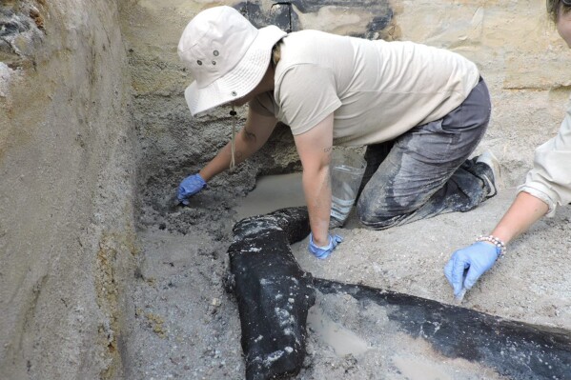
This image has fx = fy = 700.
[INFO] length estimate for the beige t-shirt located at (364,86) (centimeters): 62
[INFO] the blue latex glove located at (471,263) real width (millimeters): 87
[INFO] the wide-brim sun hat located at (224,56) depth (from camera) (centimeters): 168
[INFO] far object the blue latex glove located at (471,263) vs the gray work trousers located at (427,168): gray work trousers
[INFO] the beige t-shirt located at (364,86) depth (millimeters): 1870
